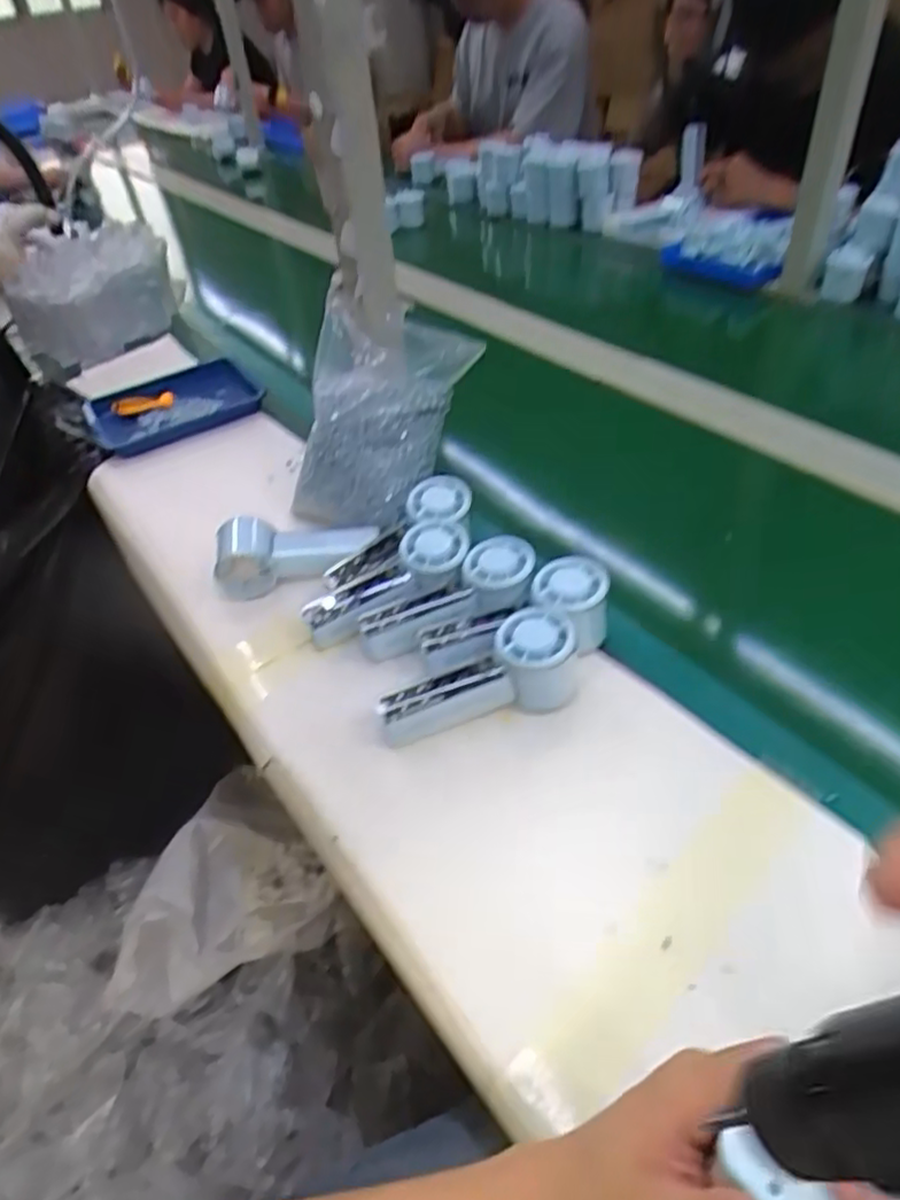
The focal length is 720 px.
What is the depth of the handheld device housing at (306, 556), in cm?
66.1
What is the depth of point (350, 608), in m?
0.591
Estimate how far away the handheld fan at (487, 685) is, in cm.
54.1
